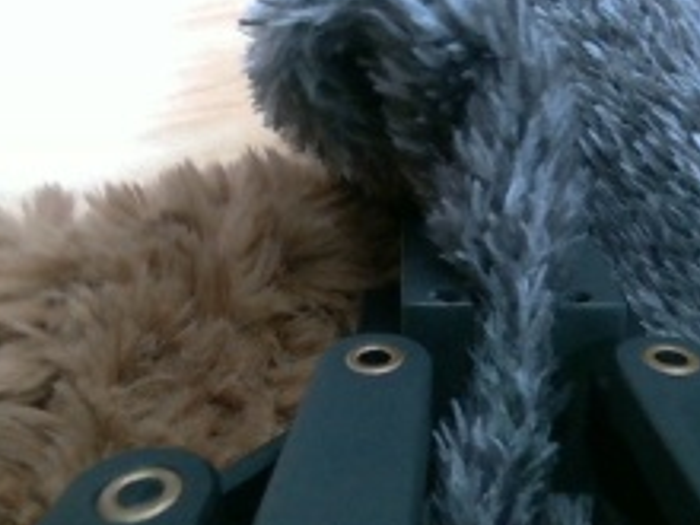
Which is further into the scene, the point at (440, 313) or the point at (173, 462)? point at (440, 313)
Let me know the depth of the point at (141, 176). (Unit: millimeters) 252
What's the range from the camera to the point at (526, 163)? (Unit: millimeters) 93
